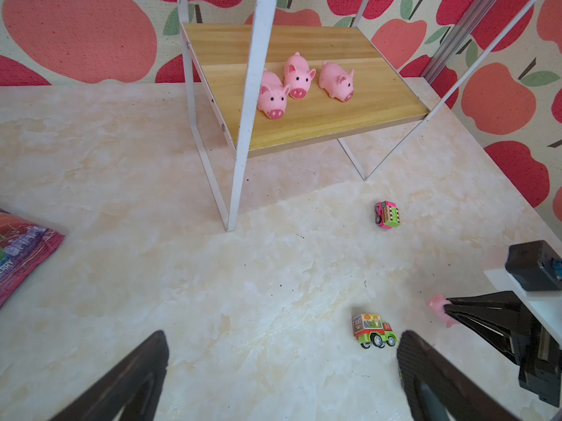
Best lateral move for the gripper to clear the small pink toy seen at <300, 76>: left.
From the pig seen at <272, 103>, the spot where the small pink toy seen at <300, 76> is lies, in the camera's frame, 30 mm to the right, 37 mm up and 24 mm forward.
